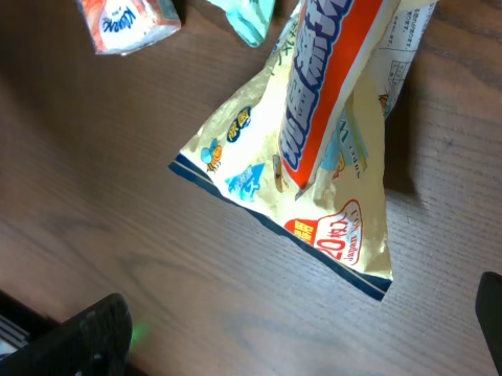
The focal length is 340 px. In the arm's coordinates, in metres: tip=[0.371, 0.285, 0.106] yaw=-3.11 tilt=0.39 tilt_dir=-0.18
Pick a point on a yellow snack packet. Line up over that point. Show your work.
Yellow snack packet: at (281, 155)
Spot straight below the gripper: (334, 239)
Error right in the picture ≈ -0.023 m
Error up in the picture ≈ 0.032 m
Picture right, in the arm's axes = (cos(yaw), sin(yaw)) = (cos(-3.11), sin(-3.11)) = (-1.000, -0.032)
Picture up, in the arm's axes = (-sin(yaw), cos(yaw)) = (0.032, -1.000)
Move = error right · picture right + error up · picture up = -0.023 · (-1.000, -0.032) + 0.032 · (0.032, -1.000) = (0.024, -0.031) m
Goal = tip + move = (0.371, 0.285) + (0.024, -0.031) = (0.395, 0.254) m
Length of the move = √(0.024² + (-0.031)²) = 0.039 m
Lined up before the move (within 0.02 m)? 0.039 ≥ 0.02, so no
